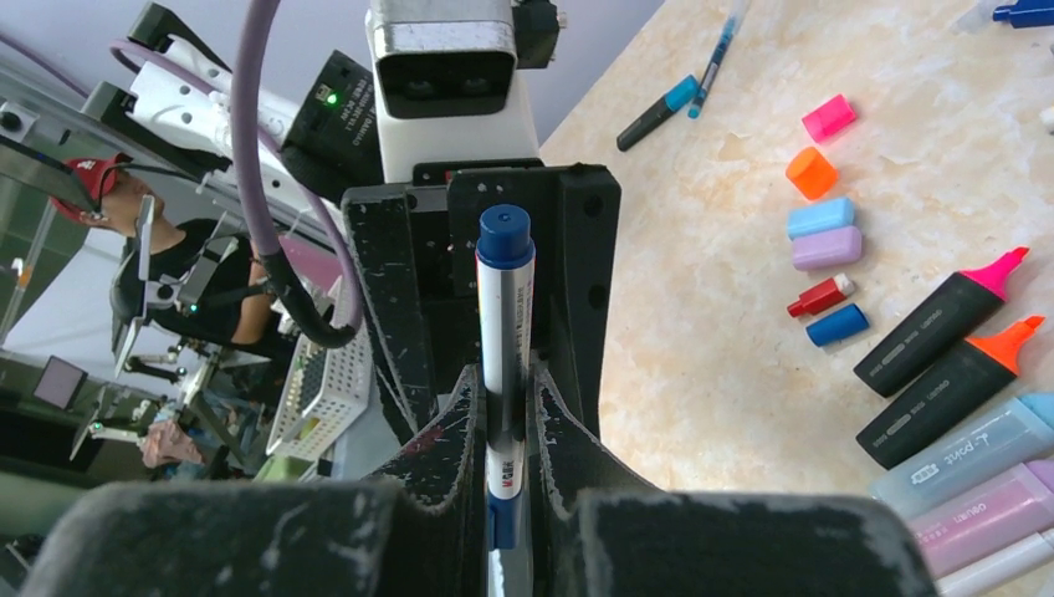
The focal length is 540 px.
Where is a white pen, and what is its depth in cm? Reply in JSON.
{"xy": [502, 248], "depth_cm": 9.9}
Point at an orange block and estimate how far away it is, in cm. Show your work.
Pixel: (811, 171)
Endpoints: (795, 157), (828, 190)
Span in pixels = √((828 - 795)² + (190 - 157)²) = 47 px
Real span ≈ 3.4 cm
Depth = focal length × real span / span in pixels = 540 × 3.4 / 47 = 39.1 cm
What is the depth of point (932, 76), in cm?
35.5
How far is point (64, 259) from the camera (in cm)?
288.6
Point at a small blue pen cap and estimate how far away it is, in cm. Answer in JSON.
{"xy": [843, 323], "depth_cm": 32.0}
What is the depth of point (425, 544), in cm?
4.0
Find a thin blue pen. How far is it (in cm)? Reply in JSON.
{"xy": [696, 106], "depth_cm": 53.6}
